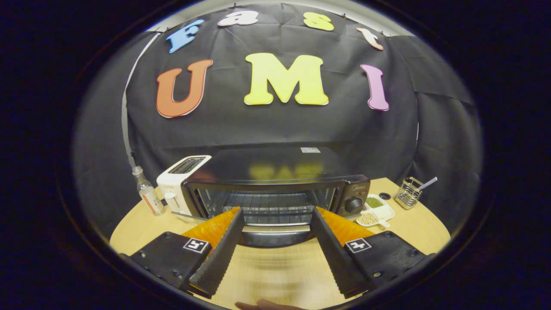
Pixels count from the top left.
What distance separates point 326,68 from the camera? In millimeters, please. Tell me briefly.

Point 326,68 sits about 484 millimetres away.

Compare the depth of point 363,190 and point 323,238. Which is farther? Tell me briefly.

Point 363,190, it's more distant.

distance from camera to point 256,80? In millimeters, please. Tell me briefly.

Roughly 484 millimetres from the viewpoint.

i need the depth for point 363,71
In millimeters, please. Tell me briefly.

470 millimetres from the camera.

